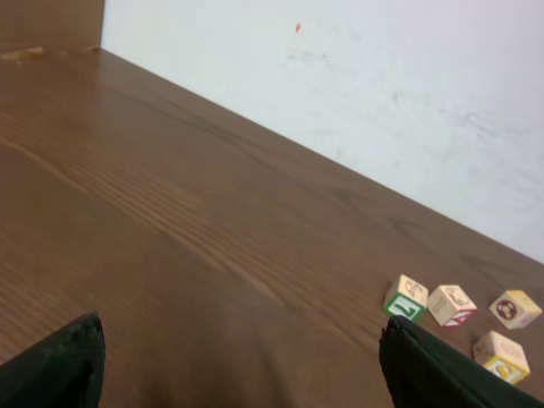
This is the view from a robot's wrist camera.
The distance from the camera to pixel x=7, y=181 is 328 millimeters.
The distance from the camera to pixel x=473, y=188 is 567 millimeters.
The distance from the camera to pixel x=111, y=330 is 252 millimeters.
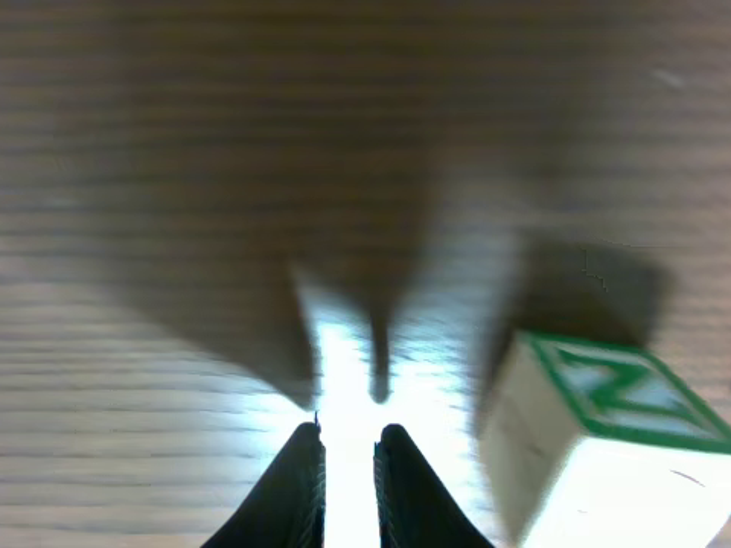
The distance from the camera to pixel x=151, y=455 is 107 millimeters.
The distance from the camera to pixel x=229, y=286 is 91 millimeters.
The distance from the camera to pixel x=175, y=244 is 87 millimeters.
